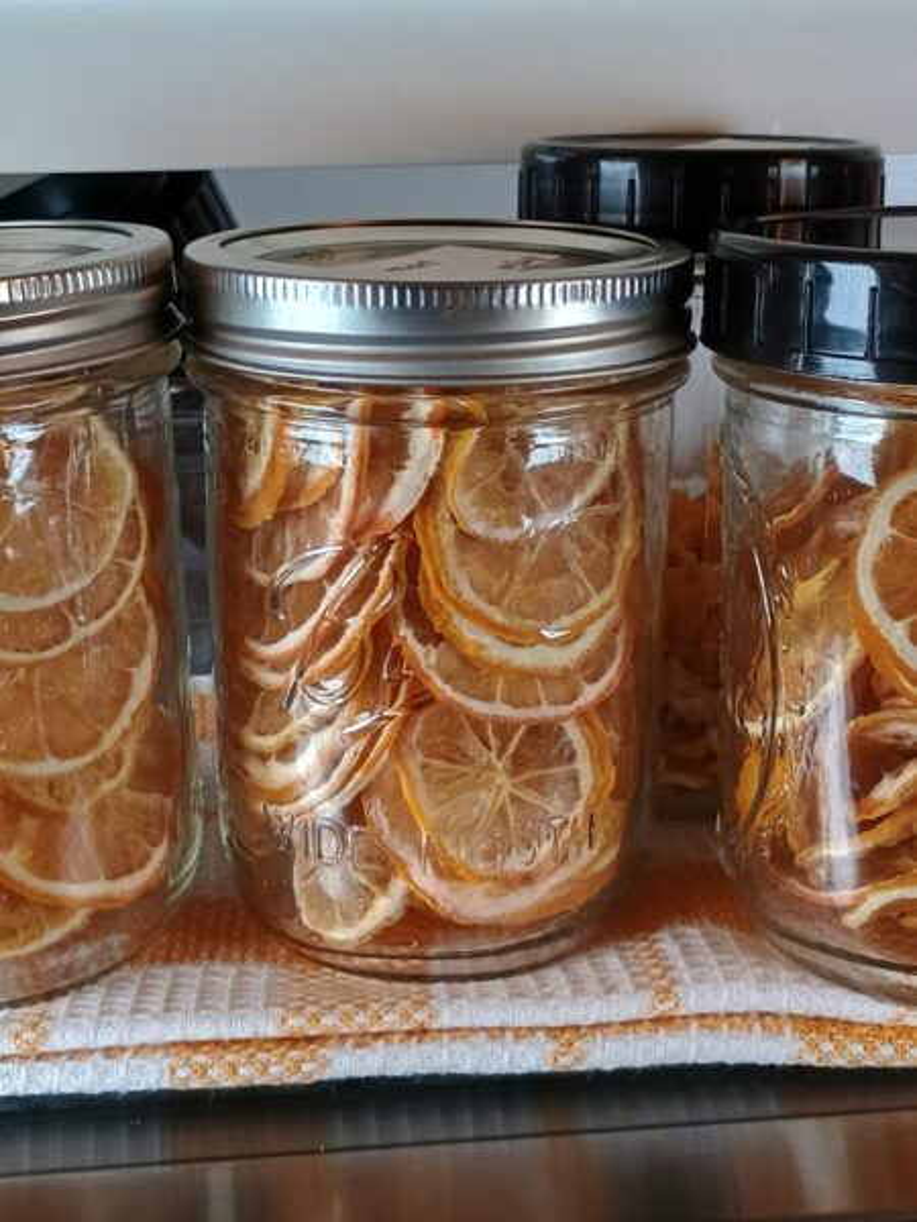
Question: Tell me the actual length of the silver metal jar lid at x=437, y=302. Measure in cm. A rough figure will do.
Answer: 9 centimeters or so.

Question: Quick question, how long is the jar with black plastic lid at x=691, y=214 (cm)? A rough figure will do.
Answer: It comes to about 15 centimeters.

Question: Tell me how wide the jar with black plastic lid at x=691, y=214 is. Measure in cm. A rough figure will do.
Answer: I'd estimate 8 centimeters.

Question: Longest side of the black screw-on lid at x=691, y=180 — how long (cm)? A rough figure will do.
Answer: Best guess, 8 centimeters.

